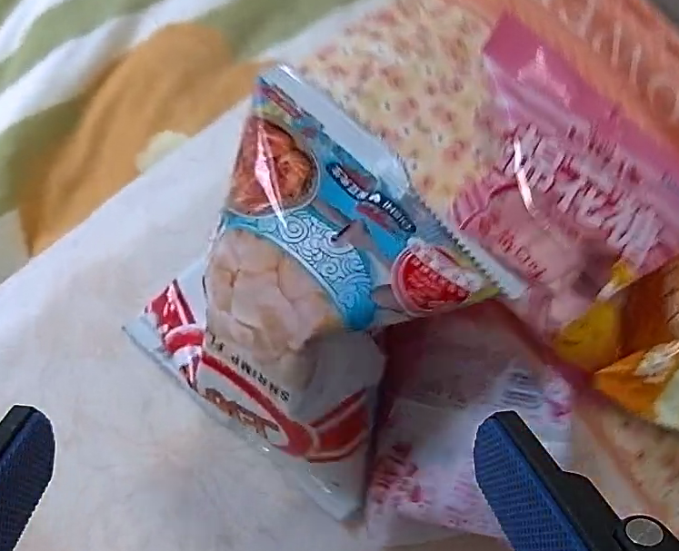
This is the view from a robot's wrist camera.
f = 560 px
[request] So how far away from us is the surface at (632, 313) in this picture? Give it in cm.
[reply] 17.7 cm
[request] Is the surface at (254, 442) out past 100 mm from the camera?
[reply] yep
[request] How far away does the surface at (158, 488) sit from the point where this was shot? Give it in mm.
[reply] 198 mm
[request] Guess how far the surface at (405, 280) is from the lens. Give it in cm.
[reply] 15.5 cm
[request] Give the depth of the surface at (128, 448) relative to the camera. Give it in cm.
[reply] 20.3 cm
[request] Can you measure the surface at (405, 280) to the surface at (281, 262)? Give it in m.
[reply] 0.036 m
